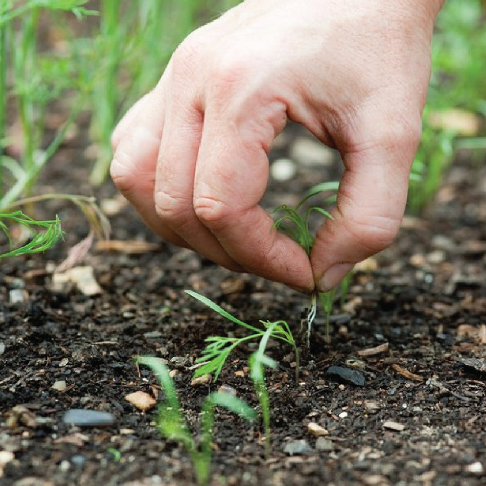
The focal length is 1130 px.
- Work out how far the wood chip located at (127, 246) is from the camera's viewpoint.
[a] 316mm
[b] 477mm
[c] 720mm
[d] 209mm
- b
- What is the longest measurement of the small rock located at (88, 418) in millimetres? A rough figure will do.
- 15mm.
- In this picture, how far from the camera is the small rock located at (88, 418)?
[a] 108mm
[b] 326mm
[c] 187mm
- b
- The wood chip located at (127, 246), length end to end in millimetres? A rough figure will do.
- 27mm.
